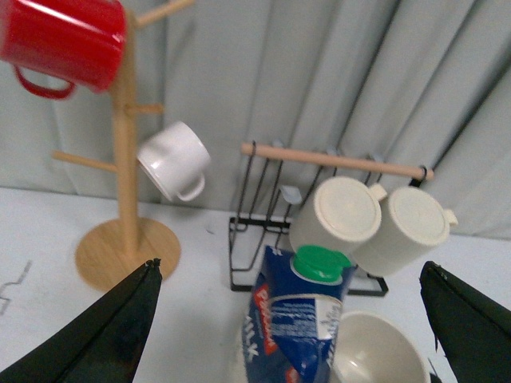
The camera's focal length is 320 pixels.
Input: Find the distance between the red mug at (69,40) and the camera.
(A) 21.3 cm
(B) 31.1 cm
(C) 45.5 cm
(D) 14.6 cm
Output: A
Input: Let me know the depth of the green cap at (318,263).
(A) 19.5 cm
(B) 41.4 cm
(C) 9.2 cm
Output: A
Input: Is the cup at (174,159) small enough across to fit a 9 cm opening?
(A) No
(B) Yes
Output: B
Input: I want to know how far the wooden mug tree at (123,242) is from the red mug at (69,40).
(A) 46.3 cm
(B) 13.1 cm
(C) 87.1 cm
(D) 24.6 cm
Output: D
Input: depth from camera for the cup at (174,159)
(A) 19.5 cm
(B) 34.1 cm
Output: B
